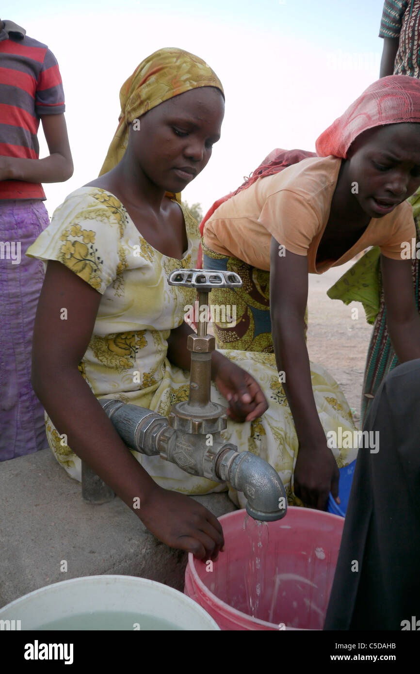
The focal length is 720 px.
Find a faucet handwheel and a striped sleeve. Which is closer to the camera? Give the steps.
Faucet handwheel: at (204, 279), depth ≈ 102.6 cm
Striped sleeve: at (49, 88), depth ≈ 162.7 cm
Compare the depths: 102.6 < 162.7
Answer: faucet handwheel
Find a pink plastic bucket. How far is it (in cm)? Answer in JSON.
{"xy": [282, 573], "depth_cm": 123.8}
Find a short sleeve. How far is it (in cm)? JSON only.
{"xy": [83, 240], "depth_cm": 111.9}
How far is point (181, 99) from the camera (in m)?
1.181
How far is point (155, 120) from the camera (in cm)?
118.9
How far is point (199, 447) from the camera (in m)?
1.099
